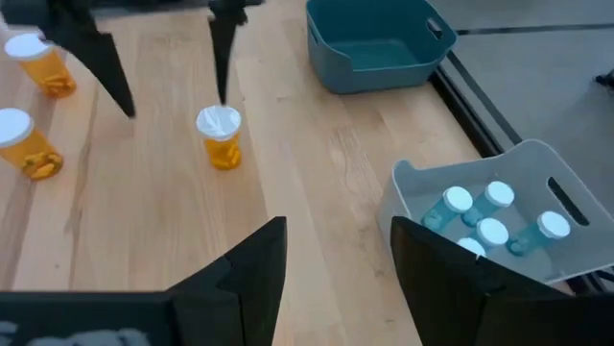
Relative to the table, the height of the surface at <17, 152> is 4.4cm.
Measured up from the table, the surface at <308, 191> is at 0.0cm.
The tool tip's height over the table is 21.1cm.
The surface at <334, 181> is 0.0cm above the table.
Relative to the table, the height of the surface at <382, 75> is 3.9cm.
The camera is 31.1cm above the table.
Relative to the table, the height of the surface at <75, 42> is 16.0cm.
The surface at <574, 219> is 5.4cm above the table.
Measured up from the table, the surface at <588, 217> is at 6.7cm.
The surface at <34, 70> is 4.2cm above the table.
